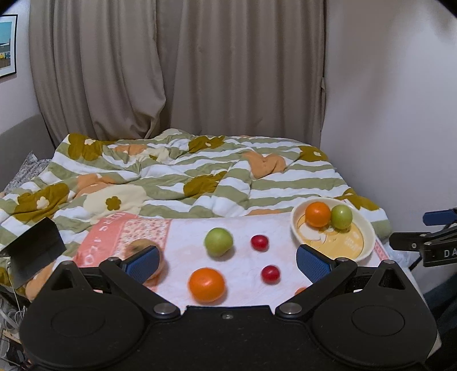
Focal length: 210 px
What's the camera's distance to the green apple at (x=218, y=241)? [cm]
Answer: I'd estimate 37.3 centimeters.
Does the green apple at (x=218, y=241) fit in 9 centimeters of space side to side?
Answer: Yes.
